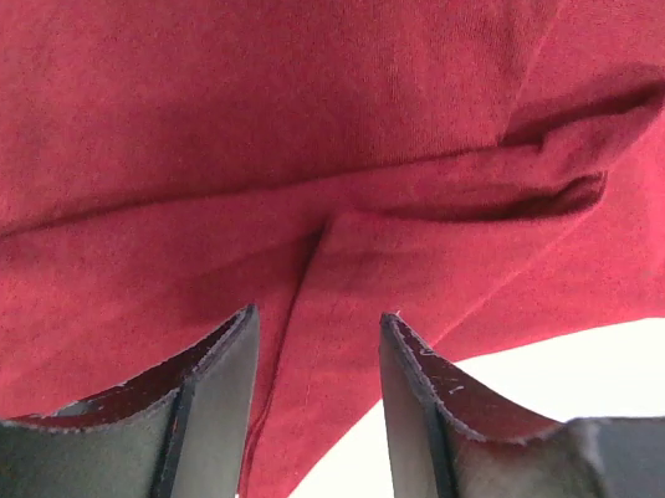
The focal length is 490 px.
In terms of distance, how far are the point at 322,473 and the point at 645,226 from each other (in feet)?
0.656

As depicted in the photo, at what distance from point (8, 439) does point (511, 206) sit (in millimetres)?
161

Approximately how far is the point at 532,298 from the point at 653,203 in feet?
0.223

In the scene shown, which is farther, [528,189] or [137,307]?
[528,189]

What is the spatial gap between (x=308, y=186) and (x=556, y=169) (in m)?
0.086

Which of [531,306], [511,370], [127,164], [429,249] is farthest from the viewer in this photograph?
[511,370]

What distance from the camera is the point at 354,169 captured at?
0.152 metres

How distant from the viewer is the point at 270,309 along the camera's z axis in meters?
0.167

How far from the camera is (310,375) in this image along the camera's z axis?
0.190 meters

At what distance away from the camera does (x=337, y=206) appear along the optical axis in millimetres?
154

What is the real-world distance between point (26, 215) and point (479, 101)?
13.4 cm

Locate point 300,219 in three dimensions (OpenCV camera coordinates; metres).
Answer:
(-0.010, -0.009, 0.152)

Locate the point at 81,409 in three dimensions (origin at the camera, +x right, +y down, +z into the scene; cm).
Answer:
(-3.8, 2.5, 7.3)

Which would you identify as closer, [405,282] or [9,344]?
[9,344]

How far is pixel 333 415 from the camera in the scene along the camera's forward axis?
0.209 metres

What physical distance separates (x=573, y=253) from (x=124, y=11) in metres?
0.195

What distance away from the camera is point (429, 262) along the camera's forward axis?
16.7 cm

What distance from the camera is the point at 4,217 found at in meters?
0.124

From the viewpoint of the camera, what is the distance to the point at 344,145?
14.7 centimetres

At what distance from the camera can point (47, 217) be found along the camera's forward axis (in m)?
0.128

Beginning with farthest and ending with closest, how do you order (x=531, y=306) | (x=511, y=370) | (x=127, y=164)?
(x=511, y=370) > (x=531, y=306) > (x=127, y=164)

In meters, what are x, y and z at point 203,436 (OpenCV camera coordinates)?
(-0.024, 0.035, 0.088)

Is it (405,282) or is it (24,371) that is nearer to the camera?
(24,371)
